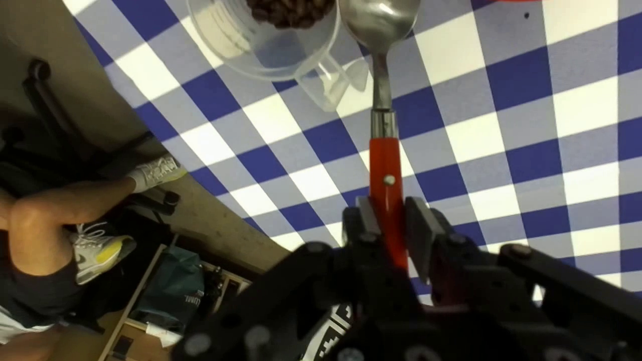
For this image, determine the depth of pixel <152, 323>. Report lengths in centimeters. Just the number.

142

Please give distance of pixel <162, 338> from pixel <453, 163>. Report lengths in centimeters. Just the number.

146

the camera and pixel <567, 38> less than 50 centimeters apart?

Yes

